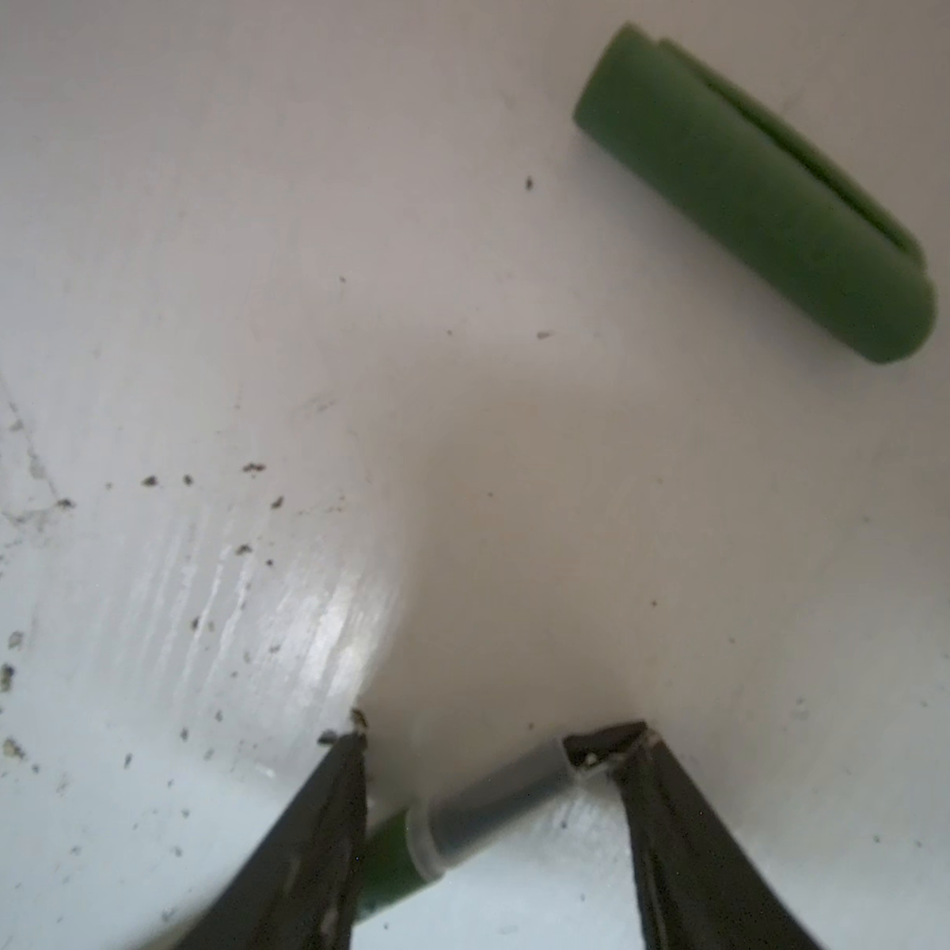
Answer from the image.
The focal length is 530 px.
[request] What would a ruler say the green cap at (754, 192) is, lengthwise?
a. 6 cm b. 4 cm
[reply] a. 6 cm
[request] Using depth, how far is the green cap at (754, 192) from the green pen at (393, 852)?
a. 7 cm b. 12 cm c. 20 cm d. 4 cm
[reply] b. 12 cm
[request] What's the distance to the green pen at (393, 852) from the camera position?
a. 7 cm b. 5 cm c. 9 cm d. 14 cm
[reply] c. 9 cm
